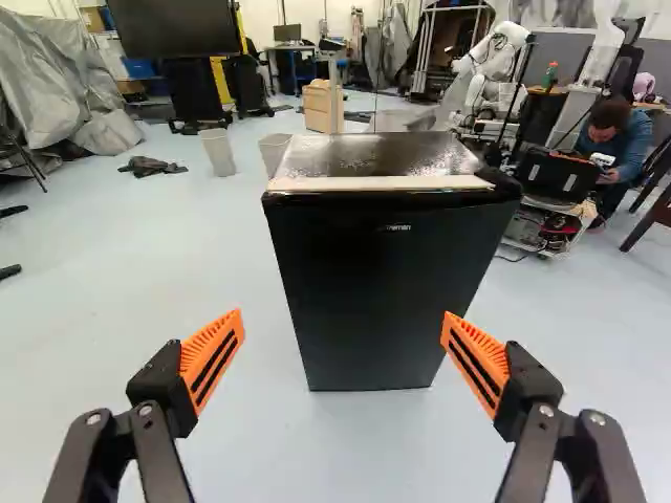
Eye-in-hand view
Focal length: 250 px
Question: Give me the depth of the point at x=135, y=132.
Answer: The camera is 11.8 ft from the point at x=135, y=132.

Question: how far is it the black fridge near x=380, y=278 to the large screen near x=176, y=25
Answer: That's roughly 13.9 ft.

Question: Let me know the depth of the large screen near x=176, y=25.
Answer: Maybe 9.5 ft.

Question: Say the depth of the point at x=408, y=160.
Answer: About 1.9 ft from the camera.

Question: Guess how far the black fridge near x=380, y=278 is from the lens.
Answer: I'd say 1.9 ft.

